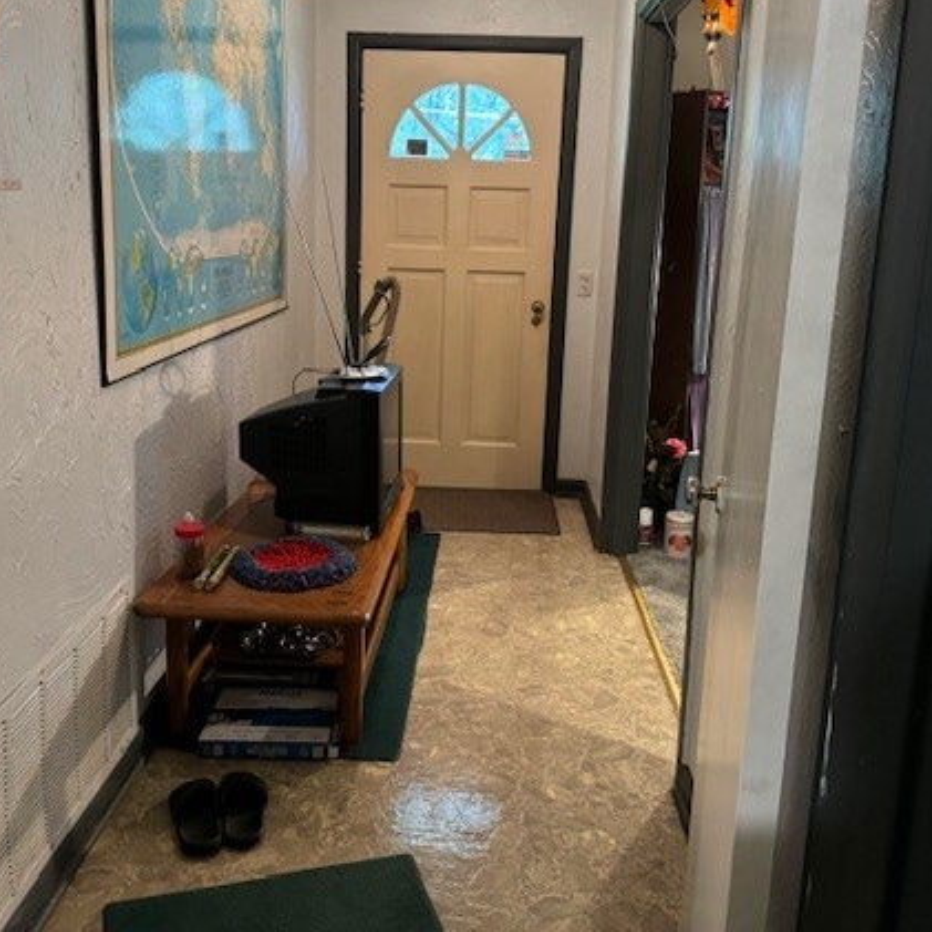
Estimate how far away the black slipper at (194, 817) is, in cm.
188.1
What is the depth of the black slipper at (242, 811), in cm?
191.7
